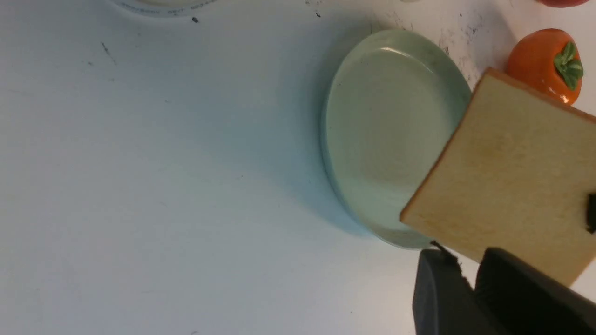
Operator: How much farther away does the spot at pixel [40, 173] sit than the spot at pixel [504, 276] (m)? Reply in plain English.
Robot: Roughly 0.125 m.
Operator: Range to the plate at [386, 139] (m)? Reply in plain English.
Robot: About 0.356 m.
Operator: If I drew a straight line from the toast at [507, 177] to the plate at [386, 139], how long would it be (m)? Reply in plain English.
Robot: approx 0.120 m
Operator: the camera and the toast at [507, 177] more than 0.5 m apart?
Robot: no
Operator: Checking: how far is the spot at pixel [457, 68] from my camera right now (m)? Reply in plain English.
Robot: 0.390 m from the camera.
